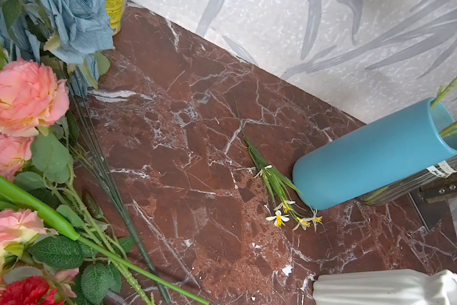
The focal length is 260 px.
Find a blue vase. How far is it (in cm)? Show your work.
Position in the image: (390, 149)
Edges: (363, 126), (387, 184)
Size in pixels = sqrt((387 - 363)^2 + (184 - 126)^2) = 63 px
Physical size ≈ 8.4 cm
Depth = focal length * physical size / size in pixels = 260 * 8.4 / 63 = 34.7 cm
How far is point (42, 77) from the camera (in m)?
0.229
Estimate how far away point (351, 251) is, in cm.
49.5
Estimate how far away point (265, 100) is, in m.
0.515
